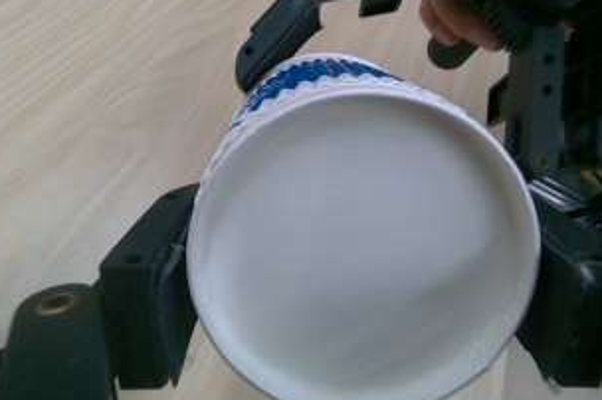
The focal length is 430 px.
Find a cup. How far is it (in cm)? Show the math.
Pixel: (363, 248)
Opposite edges: (206, 172), (516, 327)
Apparent size = √((516 − 206)² + (327 − 172)²) = 347 px
Actual size ≈ 6.0 cm
Depth = focal length × actual size ÷ apparent size = 430 × 6.0 ÷ 347 = 7.4 cm
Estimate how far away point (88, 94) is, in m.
0.241
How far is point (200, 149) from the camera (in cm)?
24.5
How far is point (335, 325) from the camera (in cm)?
7.7
